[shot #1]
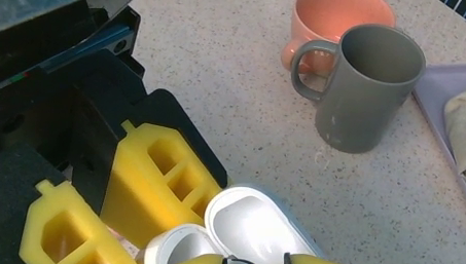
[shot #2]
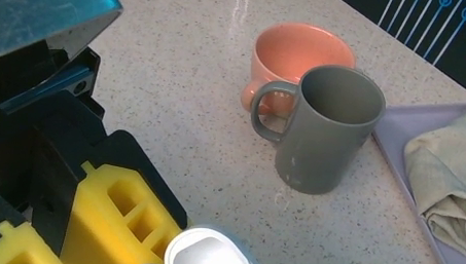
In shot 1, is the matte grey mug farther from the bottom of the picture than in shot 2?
yes

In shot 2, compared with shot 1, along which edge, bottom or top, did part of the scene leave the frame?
bottom

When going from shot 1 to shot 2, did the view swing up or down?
up

